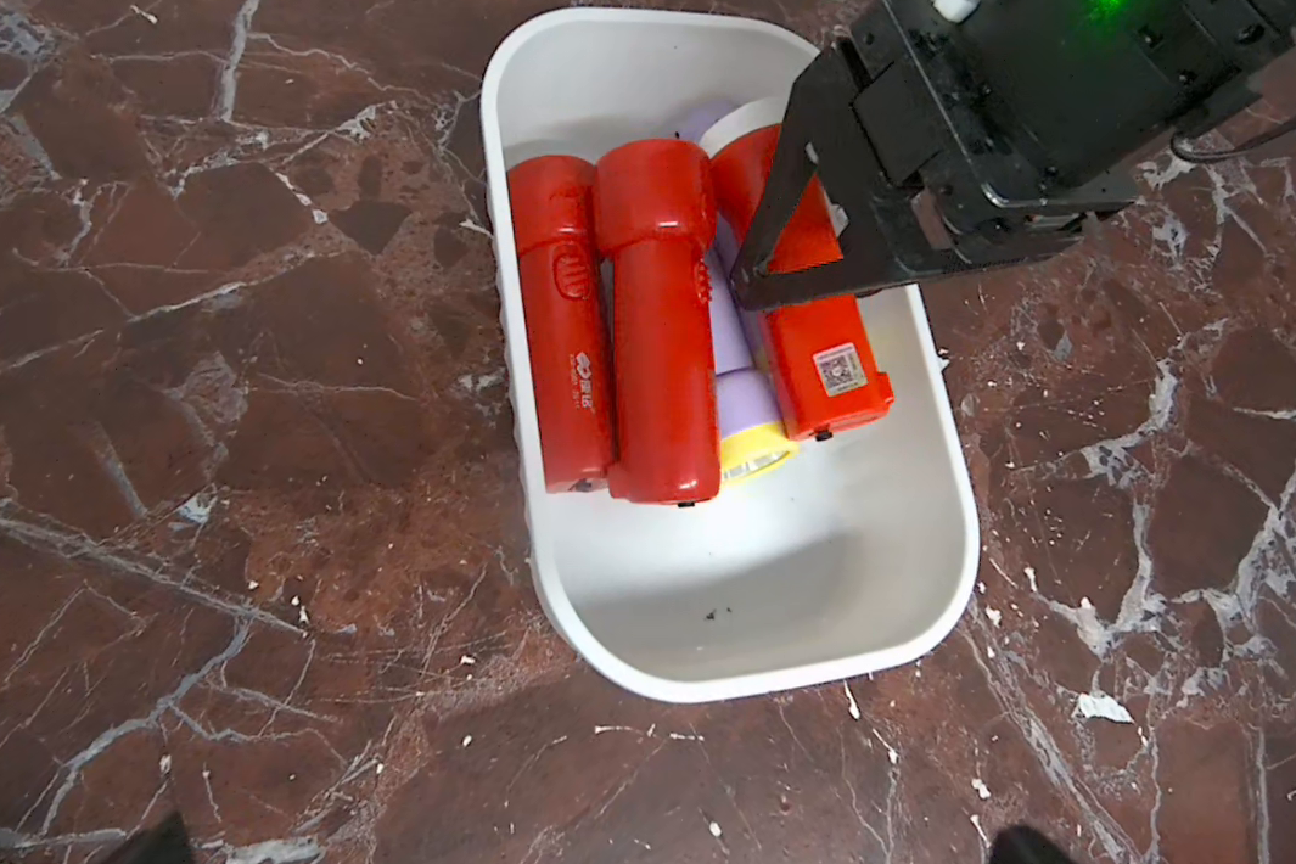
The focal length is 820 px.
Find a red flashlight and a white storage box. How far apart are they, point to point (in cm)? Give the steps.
Red flashlight: at (650, 200), depth: about 29.3 cm
White storage box: at (789, 584), depth: about 33.9 cm
Offset across the image: about 15.1 cm
Depth offset = 33.9 - 29.3 = 4.6 cm
Straight-line distance = sqrt(offset across the image^2 + depth offset^2) = sqrt(15.1^2 + 4.6^2) = 15.8 cm
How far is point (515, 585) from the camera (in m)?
0.314
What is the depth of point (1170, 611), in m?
0.385
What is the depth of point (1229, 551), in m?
0.405
